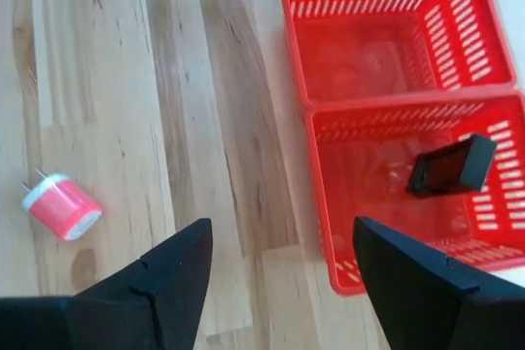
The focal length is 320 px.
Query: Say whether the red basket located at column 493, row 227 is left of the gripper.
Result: No
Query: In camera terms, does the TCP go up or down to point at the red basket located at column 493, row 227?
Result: Down
